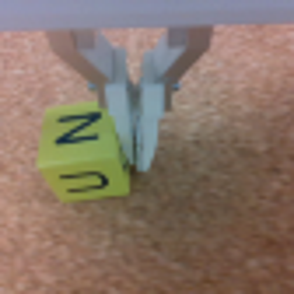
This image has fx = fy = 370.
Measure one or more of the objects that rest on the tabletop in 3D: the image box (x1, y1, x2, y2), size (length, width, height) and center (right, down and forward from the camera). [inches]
1. yellow cube: [38, 102, 130, 203], [2.0, 1.3, 1.6], [-1.1, -0.2, 7.0] in

